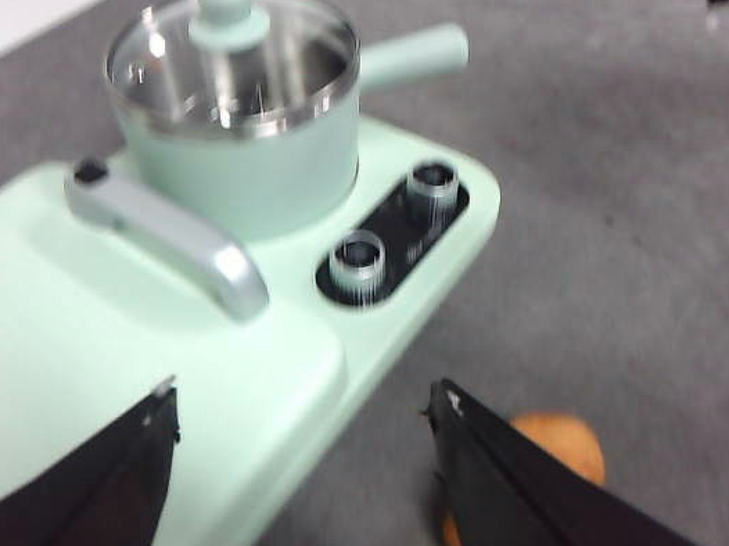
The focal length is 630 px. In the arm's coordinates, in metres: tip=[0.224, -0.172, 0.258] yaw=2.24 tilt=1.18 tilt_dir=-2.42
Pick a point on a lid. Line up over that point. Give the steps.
Lid: at (219, 50)
Spot straight below the gripper: below the picture
Gap right in the picture ≈ -0.059 m
Gap up in the picture ≈ 0.282 m
Picture right, in the arm's axes = (cos(yaw), sin(yaw)) = (cos(2.24), sin(2.24)) = (-0.620, 0.784)
Picture up, in the arm's axes = (-sin(yaw), cos(yaw)) = (-0.784, -0.620)
Move = gap right * picture right + gap up * picture up = -0.059 * (-0.620, 0.784) + 0.282 * (-0.784, -0.620) = (-0.185, -0.221) m
New position = tip + move = (0.224, -0.172) + (-0.185, -0.221) = (0.039, -0.393) m
Distance to move = sqrt((-0.185)^2 + (-0.221)^2) = 0.288 m
Already lined up (within 0.02 m)? 0.288 >= 0.02, so no
